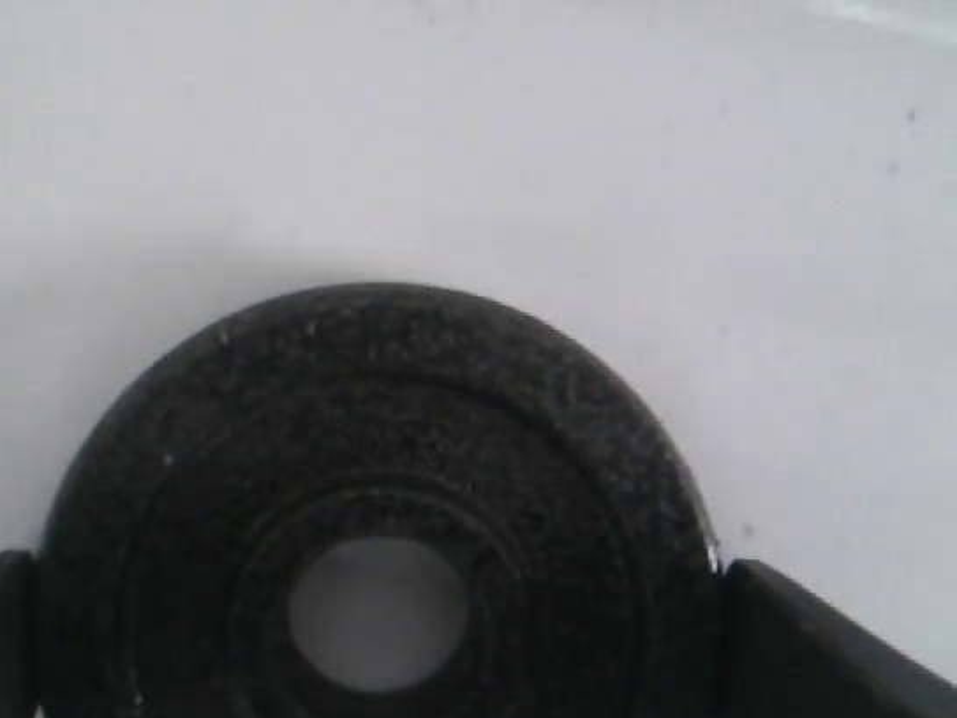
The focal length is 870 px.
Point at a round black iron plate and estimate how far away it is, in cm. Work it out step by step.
Pixel: (332, 415)
Edges: (41, 565), (712, 565)
Size in pixels = 712 − 41 = 671 px
True size ≈ 8.5 cm
Depth = focal length × true size / size in pixels = 870 × 8.5 / 671 = 11.0 cm
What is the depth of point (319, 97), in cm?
11.7
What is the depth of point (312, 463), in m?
0.113
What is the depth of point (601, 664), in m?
0.112
